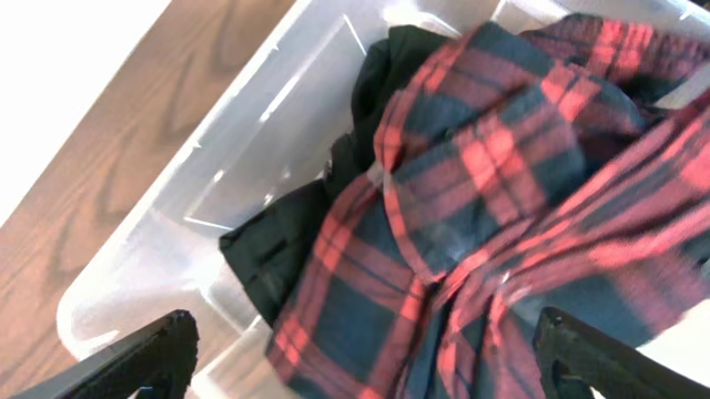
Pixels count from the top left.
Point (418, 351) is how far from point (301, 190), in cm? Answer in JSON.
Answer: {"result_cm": 17.4}
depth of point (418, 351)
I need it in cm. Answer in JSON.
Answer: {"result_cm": 20.9}
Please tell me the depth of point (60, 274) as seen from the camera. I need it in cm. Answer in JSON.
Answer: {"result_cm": 38.4}
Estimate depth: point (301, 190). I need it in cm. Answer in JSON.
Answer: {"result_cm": 32.4}
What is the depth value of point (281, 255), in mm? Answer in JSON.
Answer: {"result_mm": 310}
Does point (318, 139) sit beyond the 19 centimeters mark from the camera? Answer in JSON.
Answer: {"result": true}
